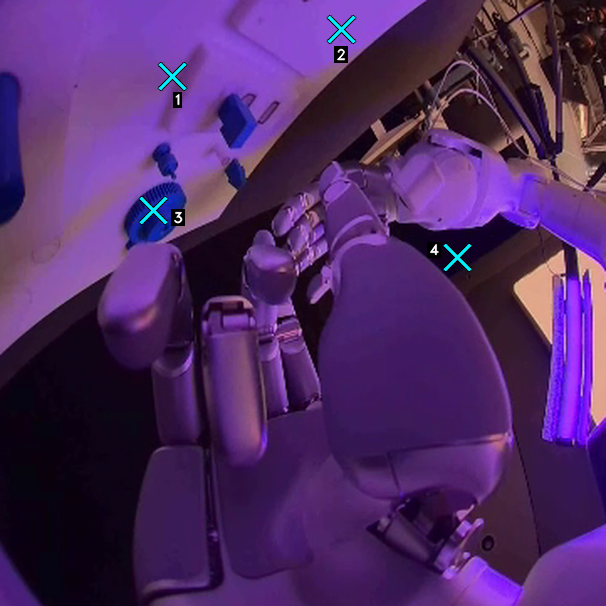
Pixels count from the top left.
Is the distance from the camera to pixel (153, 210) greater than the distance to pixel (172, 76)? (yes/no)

yes

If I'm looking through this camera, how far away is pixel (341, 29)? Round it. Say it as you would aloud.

twelve centimetres

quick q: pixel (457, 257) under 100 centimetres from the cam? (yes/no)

no

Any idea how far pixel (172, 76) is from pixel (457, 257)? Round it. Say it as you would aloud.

three hundred fifty-two centimetres

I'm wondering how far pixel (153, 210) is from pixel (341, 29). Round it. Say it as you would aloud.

twenty centimetres

